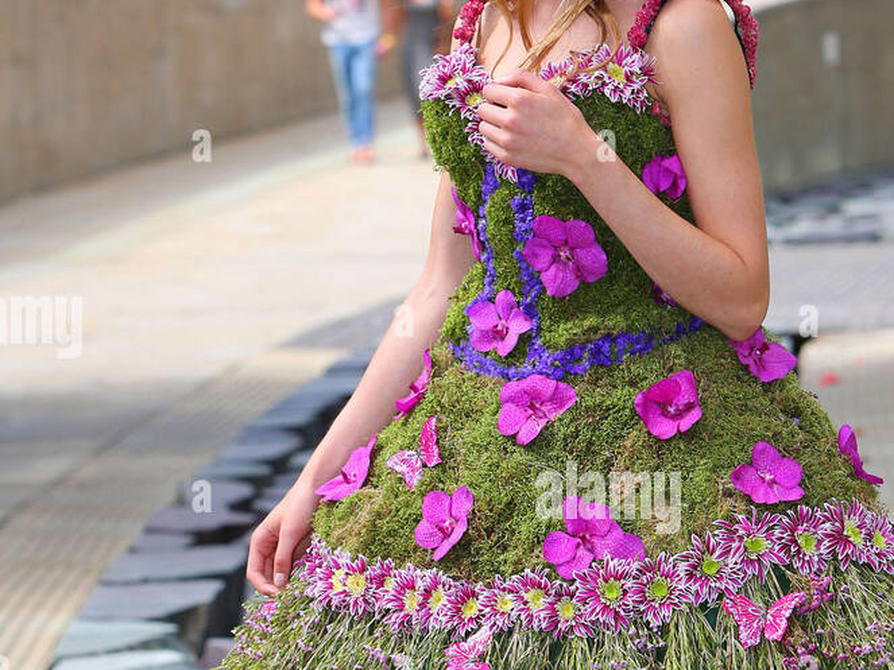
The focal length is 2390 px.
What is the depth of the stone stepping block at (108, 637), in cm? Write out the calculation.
Endpoints: (55, 648), (178, 632)
Real span ≈ 29.7 cm
Span in pixels = √((178 − 55)² + (648 − 632)²) = 124 px
Distance from the camera = focal length × real span ÷ span in pixels = 2390 × 29.7 ÷ 124 = 572.4 cm
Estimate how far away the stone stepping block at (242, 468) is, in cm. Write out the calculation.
Endpoints: (206, 467), (273, 473)
Real span ≈ 20.6 cm
Span in pixels = √((273 − 206)² + (473 − 467)²) = 67 px
Distance from the camera = focal length × real span ÷ span in pixels = 2390 × 20.6 ÷ 67 = 734.8 cm
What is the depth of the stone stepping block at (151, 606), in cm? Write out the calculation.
Endpoints: (91, 593), (218, 629)
Real span ≈ 33.1 cm
Span in pixels = √((218 − 91)² + (629 − 593)²) = 132 px
Distance from the camera = focal length × real span ÷ span in pixels = 2390 × 33.1 ÷ 132 = 599.3 cm
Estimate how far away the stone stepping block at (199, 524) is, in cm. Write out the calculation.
Endpoints: (149, 520), (250, 530)
Real span ≈ 28.9 cm
Span in pixels = √((250 − 149)² + (530 − 520)²) = 101 px
Distance from the camera = focal length × real span ÷ span in pixels = 2390 × 28.9 ÷ 101 = 683.9 cm
